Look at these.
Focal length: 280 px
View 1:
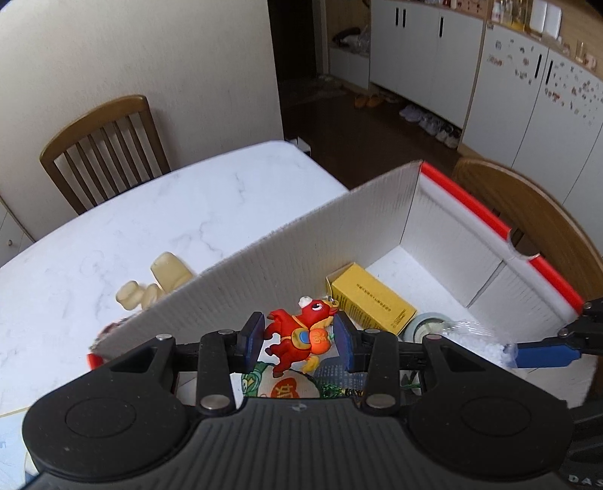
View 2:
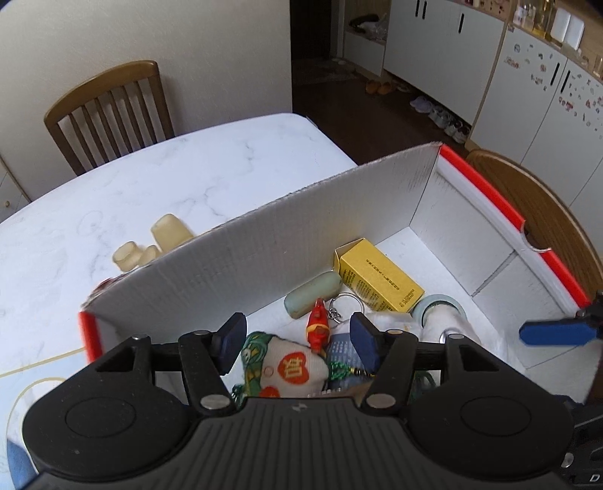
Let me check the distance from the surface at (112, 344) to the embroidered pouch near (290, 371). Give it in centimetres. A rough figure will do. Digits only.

11

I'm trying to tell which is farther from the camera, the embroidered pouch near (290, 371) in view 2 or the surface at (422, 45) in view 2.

surface at (422, 45) in view 2

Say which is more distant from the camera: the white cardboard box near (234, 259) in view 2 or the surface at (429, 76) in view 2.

surface at (429, 76) in view 2

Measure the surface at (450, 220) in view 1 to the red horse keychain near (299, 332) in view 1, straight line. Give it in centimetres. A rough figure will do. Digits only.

16

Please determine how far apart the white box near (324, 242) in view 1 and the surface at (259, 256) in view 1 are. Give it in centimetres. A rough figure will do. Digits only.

5

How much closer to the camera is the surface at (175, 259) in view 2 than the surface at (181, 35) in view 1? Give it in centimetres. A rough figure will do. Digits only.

57

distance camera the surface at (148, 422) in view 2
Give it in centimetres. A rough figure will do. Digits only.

5

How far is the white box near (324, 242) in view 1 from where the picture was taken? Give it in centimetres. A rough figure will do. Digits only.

21

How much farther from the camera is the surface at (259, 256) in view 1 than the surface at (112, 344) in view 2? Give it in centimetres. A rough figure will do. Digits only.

5

